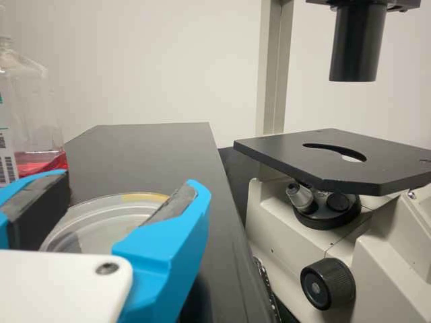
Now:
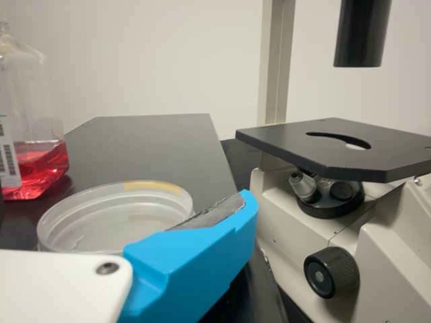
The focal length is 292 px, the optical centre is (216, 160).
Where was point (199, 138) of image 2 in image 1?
[197, 148]
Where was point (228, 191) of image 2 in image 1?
[225, 201]
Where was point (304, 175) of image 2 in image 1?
[300, 187]
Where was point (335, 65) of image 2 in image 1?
[330, 79]
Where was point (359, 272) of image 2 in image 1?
[355, 283]
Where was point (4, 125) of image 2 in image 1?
[5, 137]
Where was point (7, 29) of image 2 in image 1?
[10, 44]
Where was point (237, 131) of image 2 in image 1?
[235, 142]
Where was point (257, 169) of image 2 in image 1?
[255, 179]
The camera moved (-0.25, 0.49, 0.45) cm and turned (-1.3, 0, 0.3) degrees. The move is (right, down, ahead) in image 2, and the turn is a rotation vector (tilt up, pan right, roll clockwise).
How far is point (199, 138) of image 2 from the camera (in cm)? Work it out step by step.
Match in image 1: (197, 148)
Lens distortion: small
Without the rotation = (197, 148) rotated by (1.3, 0, -0.3) degrees = (197, 141)
Shift in y = 141 − 138 = 3 px, too small to triangulate
Depth by eye ≈ 44.0 cm
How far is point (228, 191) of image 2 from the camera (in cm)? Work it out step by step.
Match in image 1: (225, 201)
Lens distortion: small
Without the rotation = (225, 201) rotated by (1.3, 0, -0.3) degrees = (225, 194)
Shift in x = 225 − 228 = -3 px, too small to triangulate
Depth by eye ≈ 26.3 cm
